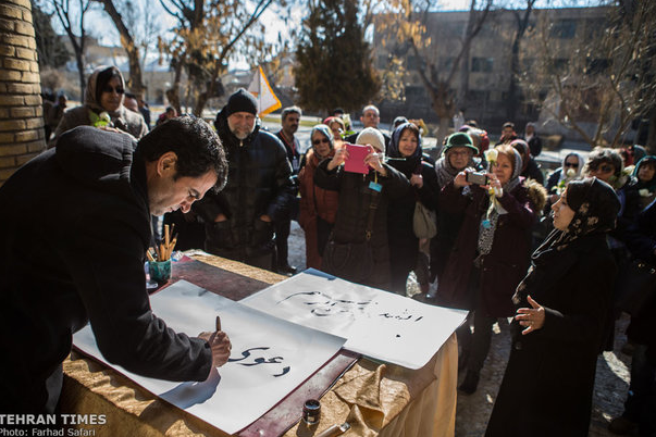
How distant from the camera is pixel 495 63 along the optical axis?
99.4 feet

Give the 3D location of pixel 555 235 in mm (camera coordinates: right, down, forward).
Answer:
(1168, 86, 2169)

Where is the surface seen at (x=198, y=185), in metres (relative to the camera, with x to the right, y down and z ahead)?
(-0.38, -0.10, 1.24)

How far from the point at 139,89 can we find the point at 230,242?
620cm

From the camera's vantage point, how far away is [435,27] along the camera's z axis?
24143 millimetres

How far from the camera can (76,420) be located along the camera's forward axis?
1.27 meters

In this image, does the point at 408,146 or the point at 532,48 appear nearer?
the point at 408,146

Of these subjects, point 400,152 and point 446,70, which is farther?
point 446,70

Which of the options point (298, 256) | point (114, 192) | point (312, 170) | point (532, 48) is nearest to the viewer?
point (114, 192)

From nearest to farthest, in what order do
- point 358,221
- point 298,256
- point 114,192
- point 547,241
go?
point 114,192
point 547,241
point 358,221
point 298,256

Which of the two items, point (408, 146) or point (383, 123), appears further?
point (383, 123)

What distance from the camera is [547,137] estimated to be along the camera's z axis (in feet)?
72.6

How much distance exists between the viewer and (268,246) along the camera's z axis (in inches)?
134

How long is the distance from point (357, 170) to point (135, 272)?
217 centimetres

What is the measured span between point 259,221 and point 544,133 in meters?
27.7

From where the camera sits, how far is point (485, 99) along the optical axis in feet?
99.8

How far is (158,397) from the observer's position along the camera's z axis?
1.22m

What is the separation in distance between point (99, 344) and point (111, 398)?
292 mm

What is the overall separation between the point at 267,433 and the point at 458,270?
233 centimetres

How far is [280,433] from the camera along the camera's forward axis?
1.10 metres

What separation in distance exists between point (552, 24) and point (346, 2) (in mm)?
5193

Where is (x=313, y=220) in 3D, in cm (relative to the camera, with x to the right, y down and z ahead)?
(-13, 2, 401)

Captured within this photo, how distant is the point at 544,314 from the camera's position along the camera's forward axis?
1920 millimetres
